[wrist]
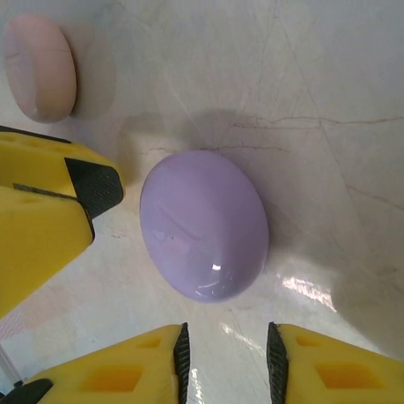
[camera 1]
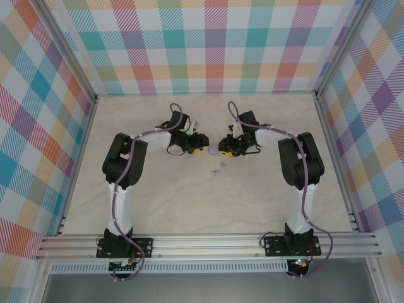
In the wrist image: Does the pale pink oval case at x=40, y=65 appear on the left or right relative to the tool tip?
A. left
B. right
A
